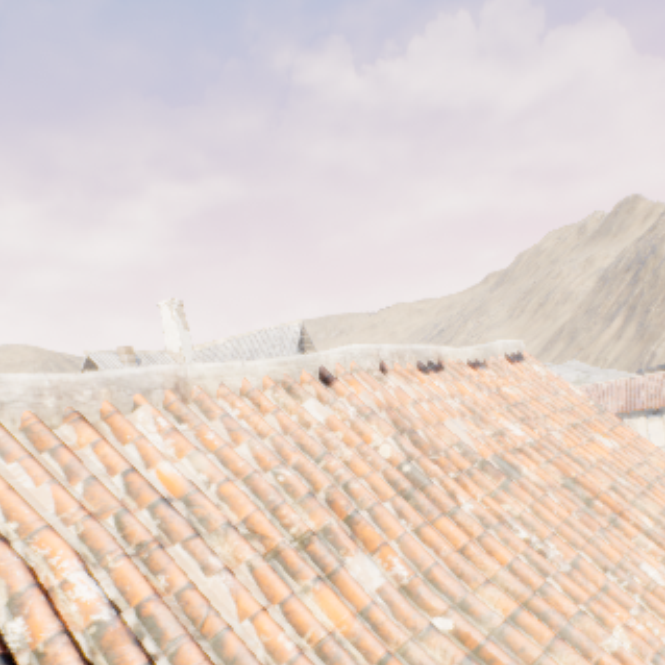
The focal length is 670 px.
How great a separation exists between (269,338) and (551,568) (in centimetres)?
2913

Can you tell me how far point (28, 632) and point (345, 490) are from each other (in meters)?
1.78

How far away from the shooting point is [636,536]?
4472 millimetres

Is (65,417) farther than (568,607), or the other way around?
(568,607)

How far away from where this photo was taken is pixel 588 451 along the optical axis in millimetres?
5609

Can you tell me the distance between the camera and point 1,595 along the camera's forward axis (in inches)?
80.0

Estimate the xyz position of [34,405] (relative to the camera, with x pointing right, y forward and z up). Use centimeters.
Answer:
(-126, 291, -33)

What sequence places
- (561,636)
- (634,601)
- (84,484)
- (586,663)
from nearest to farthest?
(84,484)
(586,663)
(561,636)
(634,601)

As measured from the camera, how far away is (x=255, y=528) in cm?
281

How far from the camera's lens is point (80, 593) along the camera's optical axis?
2.12 m

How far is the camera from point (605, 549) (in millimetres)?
4067

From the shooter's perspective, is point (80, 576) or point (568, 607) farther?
point (568, 607)

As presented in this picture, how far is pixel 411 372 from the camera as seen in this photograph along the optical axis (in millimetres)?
5359

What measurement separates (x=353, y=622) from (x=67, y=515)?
1154 mm

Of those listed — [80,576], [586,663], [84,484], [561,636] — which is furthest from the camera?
[561,636]

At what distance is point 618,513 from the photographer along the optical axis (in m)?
4.73

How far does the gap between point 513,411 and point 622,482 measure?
1071 mm

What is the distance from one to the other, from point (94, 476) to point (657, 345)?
7217 cm

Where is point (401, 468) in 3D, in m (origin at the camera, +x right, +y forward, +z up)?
(0.41, 3.88, -0.82)

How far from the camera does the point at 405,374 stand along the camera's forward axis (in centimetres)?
520

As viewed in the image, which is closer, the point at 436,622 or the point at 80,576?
the point at 80,576

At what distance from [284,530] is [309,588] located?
1.20 feet

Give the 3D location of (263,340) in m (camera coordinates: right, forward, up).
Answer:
(-3.20, 32.46, -0.66)
